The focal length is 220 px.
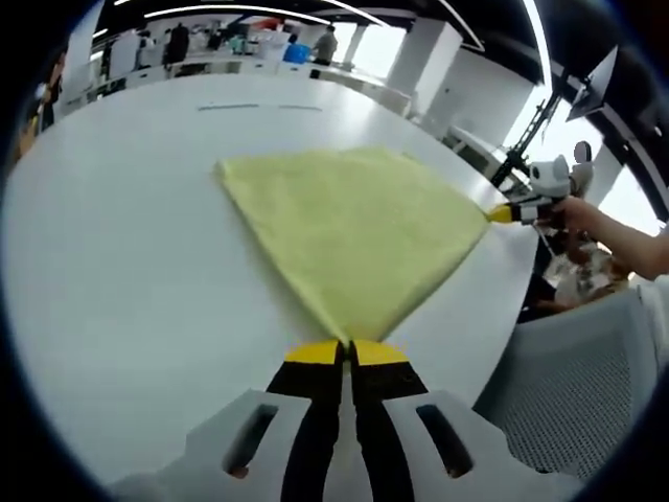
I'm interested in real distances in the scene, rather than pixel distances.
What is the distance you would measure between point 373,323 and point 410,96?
12.562 ft

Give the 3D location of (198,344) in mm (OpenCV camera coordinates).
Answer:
(-84, 56, 99)

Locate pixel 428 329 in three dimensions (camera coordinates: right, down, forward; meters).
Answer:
(0.065, 0.065, 0.156)

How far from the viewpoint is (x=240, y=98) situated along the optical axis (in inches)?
15.62

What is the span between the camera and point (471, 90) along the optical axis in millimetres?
3247

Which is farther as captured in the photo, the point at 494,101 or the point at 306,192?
the point at 494,101

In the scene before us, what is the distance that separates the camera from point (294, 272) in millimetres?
150

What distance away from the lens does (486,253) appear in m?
0.27

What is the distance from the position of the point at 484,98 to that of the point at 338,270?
5176 millimetres

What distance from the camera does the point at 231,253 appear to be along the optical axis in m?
0.15

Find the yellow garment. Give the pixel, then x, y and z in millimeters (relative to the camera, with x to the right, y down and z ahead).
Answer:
(350, 225), at (6, -19, 199)

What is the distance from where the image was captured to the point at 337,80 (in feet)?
8.45

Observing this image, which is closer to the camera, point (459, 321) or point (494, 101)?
point (459, 321)

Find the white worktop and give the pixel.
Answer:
[125, 271]

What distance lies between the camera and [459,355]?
0.485 ft

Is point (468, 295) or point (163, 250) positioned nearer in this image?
point (163, 250)

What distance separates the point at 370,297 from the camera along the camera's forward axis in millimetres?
155

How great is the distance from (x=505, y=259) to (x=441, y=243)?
0.15 meters

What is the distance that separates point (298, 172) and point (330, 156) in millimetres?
71
